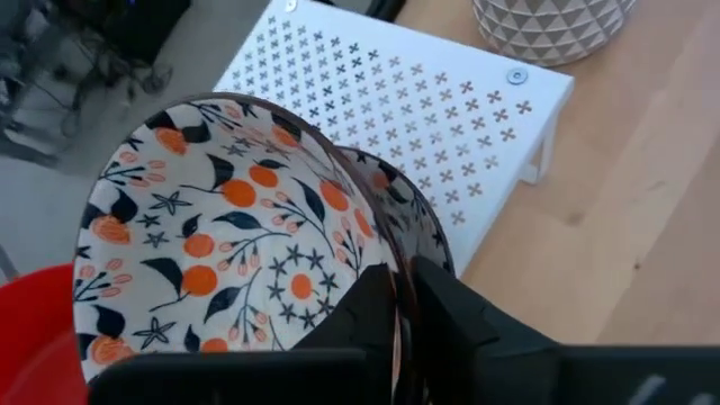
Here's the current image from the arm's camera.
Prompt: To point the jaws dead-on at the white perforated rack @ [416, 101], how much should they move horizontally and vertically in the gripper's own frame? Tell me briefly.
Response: Shift 0.8 inches right and 1.6 inches up.

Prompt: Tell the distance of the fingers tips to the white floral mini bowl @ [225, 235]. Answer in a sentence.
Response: The straight-line distance between the gripper tips and the white floral mini bowl @ [225, 235] is 3.4 inches.

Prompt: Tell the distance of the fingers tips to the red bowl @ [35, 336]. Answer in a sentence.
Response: The straight-line distance between the gripper tips and the red bowl @ [35, 336] is 8.3 inches.

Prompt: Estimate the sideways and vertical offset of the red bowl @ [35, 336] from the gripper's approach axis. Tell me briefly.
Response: Shift 7.4 inches left and 3.0 inches down.

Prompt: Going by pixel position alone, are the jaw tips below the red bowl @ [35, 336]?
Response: No.

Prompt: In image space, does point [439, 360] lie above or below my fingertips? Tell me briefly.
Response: Point [439, 360] appears below the fingertips in the photo.

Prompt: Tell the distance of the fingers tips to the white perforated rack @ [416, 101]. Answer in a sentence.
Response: The straight-line distance between the gripper tips and the white perforated rack @ [416, 101] is 4.8 inches.

